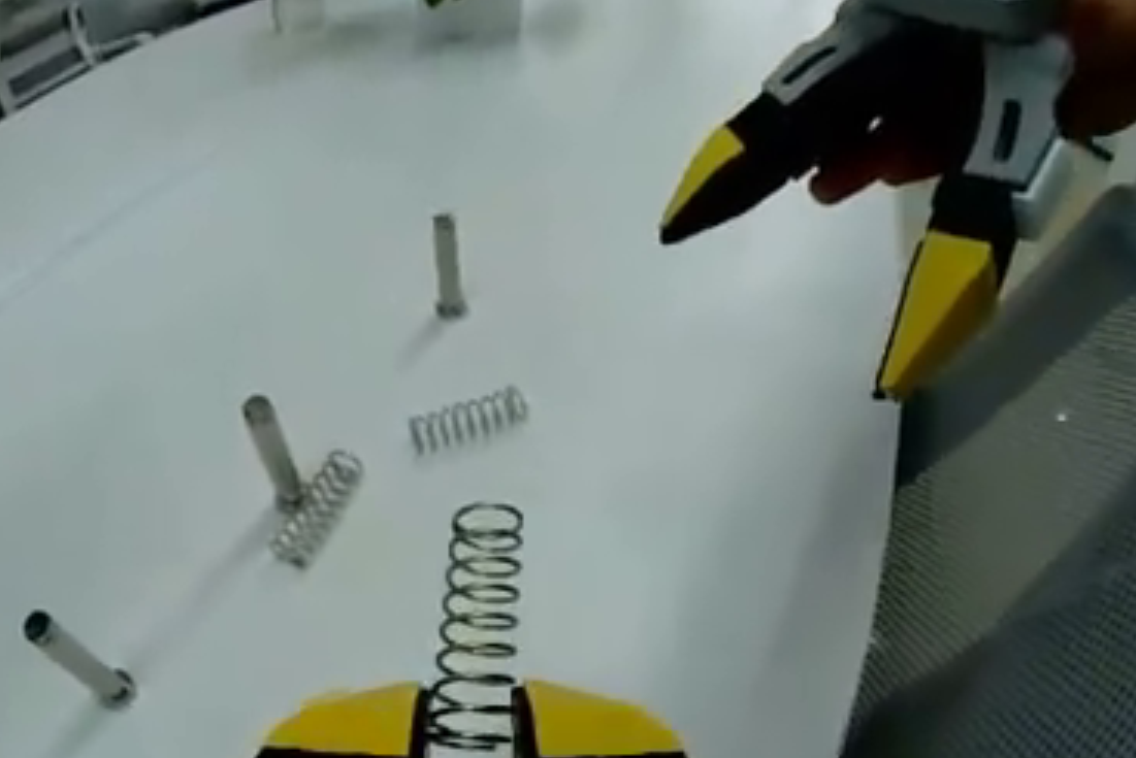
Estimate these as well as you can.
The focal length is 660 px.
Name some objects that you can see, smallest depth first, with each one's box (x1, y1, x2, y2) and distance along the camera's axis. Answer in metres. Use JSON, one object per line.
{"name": "metal pin", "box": [22, 613, 136, 708], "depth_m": 0.192}
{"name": "metal pin", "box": [241, 396, 306, 514], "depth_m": 0.258}
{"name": "metal pin", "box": [433, 213, 467, 319], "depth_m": 0.344}

